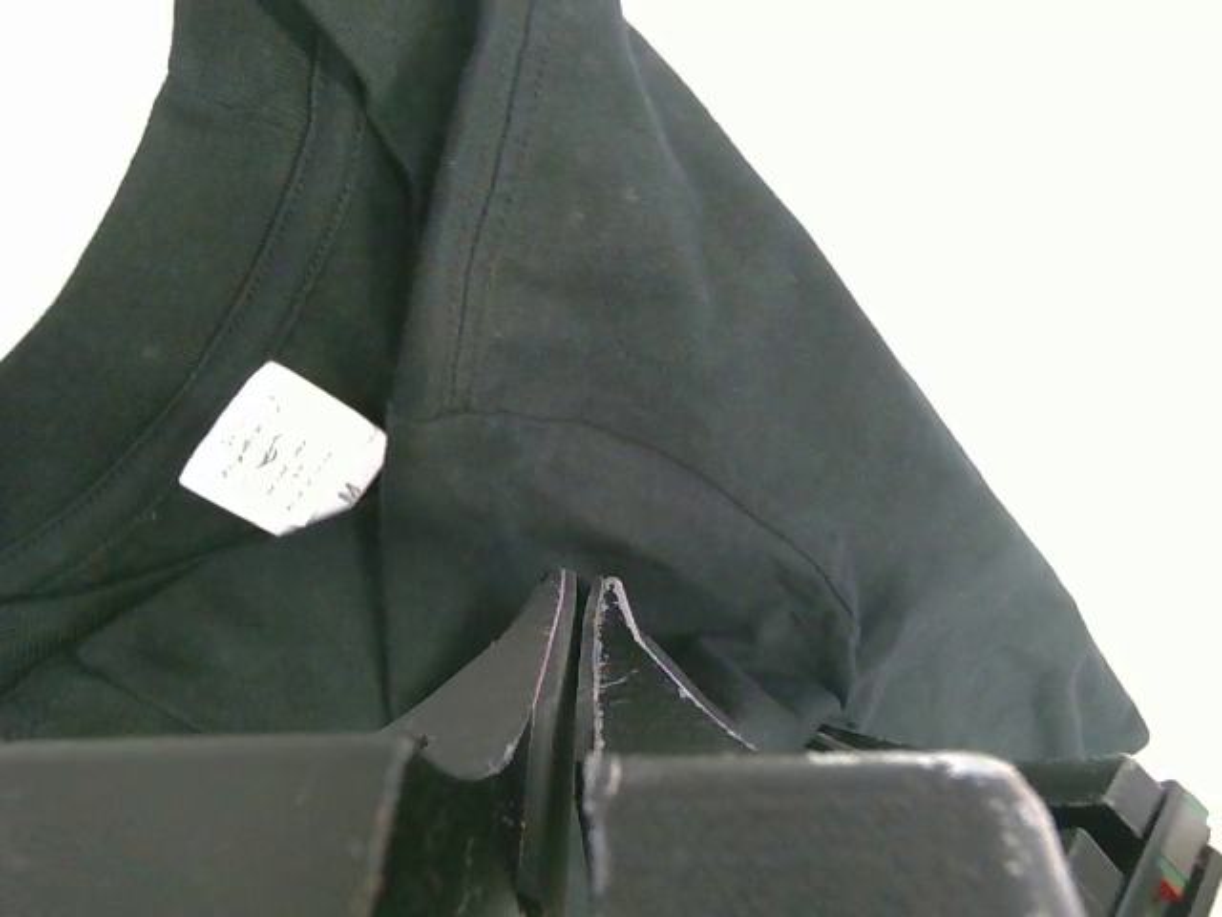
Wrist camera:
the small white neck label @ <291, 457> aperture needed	3.2 cm.
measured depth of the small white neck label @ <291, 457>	15.1 cm.
